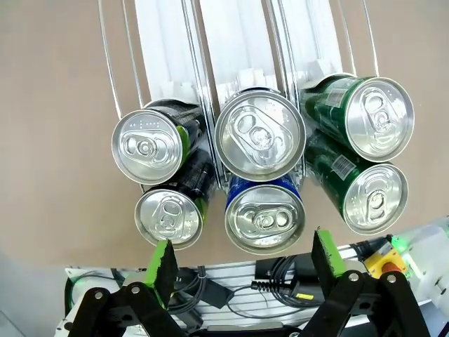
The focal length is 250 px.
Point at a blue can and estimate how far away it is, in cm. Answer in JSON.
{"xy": [265, 214], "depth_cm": 15.3}
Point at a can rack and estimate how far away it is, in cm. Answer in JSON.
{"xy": [279, 38], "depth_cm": 23.9}
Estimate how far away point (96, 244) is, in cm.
35.3
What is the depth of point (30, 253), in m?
0.385
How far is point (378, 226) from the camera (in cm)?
15.1
